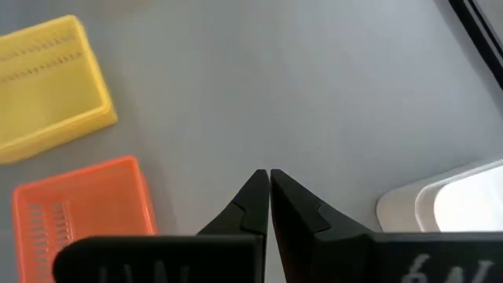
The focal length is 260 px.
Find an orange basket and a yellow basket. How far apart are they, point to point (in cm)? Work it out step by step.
Orange basket: pixel (91, 201), depth ≈ 27.1 cm
Yellow basket: pixel (56, 107), depth ≈ 29.5 cm
Offset in the image plane ≈ 11.8 cm
Depth offset = 29.5 − 27.1 = 2.4 cm
Distance = √(offset in the image plane² + depth offset²) = √(11.8² + 2.4²) = 12.0 cm
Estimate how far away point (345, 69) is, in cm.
33.0
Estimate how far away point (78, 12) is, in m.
0.329
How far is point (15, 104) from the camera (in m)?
0.293
